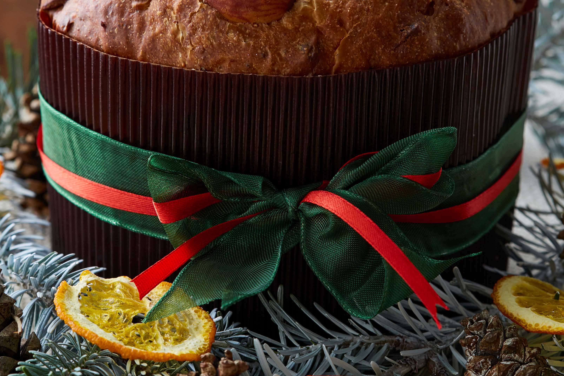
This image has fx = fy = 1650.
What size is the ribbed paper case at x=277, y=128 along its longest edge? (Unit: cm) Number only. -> 15.6
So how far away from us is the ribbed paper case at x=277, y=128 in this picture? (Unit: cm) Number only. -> 53.0
